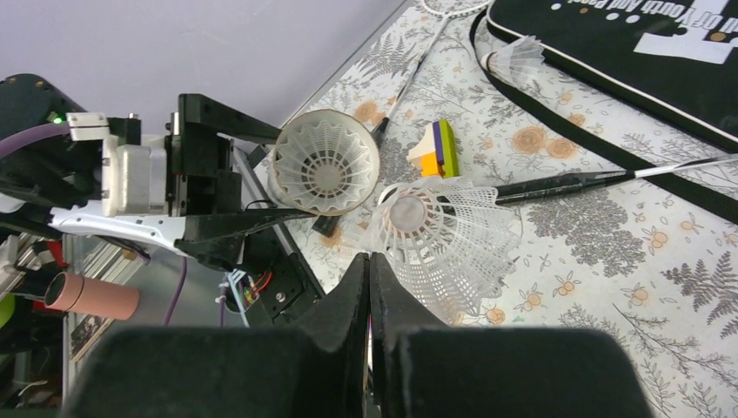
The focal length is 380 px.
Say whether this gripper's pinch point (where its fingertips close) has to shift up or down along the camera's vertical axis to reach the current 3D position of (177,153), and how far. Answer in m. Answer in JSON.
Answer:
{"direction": "up", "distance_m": 0.063}

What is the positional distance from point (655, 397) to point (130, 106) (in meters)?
0.821

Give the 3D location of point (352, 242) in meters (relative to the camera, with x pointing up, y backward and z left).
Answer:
(-0.042, -0.544, 0.030)

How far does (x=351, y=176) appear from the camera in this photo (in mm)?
248

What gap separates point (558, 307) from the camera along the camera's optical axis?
0.381 meters

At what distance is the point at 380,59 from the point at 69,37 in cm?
48.0

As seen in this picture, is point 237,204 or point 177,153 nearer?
point 177,153

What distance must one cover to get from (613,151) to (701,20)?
0.557 ft

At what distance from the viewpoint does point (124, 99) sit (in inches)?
25.24

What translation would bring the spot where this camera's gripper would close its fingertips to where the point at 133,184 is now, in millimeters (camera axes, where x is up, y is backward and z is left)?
(36, -73, 142)

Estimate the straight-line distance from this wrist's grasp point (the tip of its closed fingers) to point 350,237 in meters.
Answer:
0.401

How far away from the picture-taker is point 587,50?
457 millimetres

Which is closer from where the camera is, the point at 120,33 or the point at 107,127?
the point at 107,127

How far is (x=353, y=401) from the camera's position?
0.210ft

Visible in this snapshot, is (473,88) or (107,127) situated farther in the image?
(473,88)

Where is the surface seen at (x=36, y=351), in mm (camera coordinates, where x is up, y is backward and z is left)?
(-754, -2035, 1833)

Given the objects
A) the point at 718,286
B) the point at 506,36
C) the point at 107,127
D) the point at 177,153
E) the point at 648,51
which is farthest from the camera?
the point at 506,36

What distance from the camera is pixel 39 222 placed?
501mm

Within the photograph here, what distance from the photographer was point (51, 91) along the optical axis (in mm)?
257

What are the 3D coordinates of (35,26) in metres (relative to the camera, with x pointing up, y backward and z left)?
(0.264, -0.527, 0.476)

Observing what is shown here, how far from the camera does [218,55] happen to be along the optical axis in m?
0.674

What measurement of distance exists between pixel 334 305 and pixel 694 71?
491mm

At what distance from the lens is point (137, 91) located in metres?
0.644

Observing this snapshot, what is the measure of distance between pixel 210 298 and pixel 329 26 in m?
0.561

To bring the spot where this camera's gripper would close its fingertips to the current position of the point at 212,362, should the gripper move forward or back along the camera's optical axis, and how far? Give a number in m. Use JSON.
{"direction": "back", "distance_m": 0.117}

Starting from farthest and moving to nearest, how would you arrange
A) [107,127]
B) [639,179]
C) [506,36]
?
[506,36] > [639,179] > [107,127]

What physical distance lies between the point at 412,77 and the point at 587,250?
0.378m
